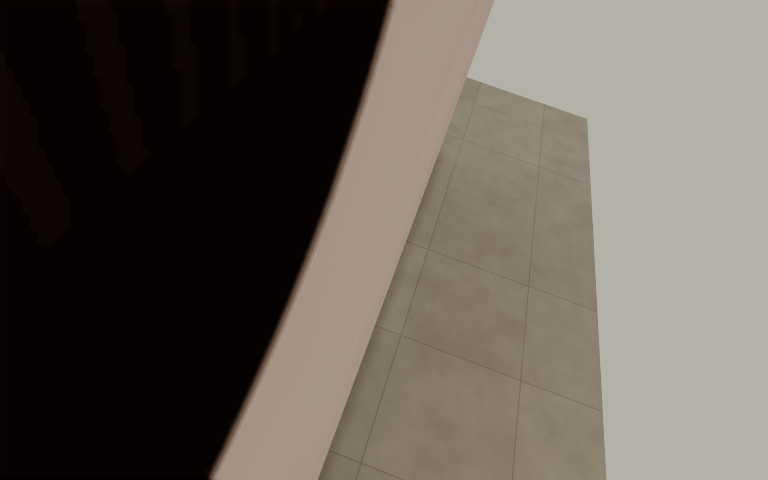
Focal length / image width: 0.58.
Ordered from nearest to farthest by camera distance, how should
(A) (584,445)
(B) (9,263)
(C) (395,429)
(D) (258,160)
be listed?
(B) (9,263) → (D) (258,160) → (C) (395,429) → (A) (584,445)

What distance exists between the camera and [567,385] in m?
1.621

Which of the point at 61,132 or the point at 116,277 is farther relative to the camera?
the point at 116,277

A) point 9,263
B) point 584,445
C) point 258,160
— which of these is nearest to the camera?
point 9,263

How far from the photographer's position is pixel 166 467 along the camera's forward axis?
0.541 ft

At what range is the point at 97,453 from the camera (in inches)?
4.41

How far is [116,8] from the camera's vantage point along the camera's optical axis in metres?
0.069

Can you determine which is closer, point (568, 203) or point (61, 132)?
point (61, 132)

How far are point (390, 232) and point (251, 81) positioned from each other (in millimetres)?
63

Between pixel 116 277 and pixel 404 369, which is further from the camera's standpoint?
pixel 404 369

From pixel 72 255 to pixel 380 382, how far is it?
4.852 feet

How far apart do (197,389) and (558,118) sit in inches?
123.60

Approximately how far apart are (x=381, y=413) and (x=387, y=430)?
0.054 metres

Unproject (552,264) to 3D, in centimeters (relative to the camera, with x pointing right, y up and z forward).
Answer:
(75.2, -10.9, 202.1)

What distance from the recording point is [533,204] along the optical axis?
2.282 meters

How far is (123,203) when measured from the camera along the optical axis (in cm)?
8.7

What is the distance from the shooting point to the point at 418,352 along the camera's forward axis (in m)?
1.585

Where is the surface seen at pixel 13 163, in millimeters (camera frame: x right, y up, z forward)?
(-50, 10, 61)

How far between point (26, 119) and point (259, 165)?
0.088 m

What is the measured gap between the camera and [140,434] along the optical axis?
0.133 meters

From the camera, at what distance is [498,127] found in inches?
106.72

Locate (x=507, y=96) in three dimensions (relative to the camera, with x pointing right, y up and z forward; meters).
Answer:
(0.818, 0.950, 2.998)

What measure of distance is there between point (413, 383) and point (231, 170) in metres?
1.469
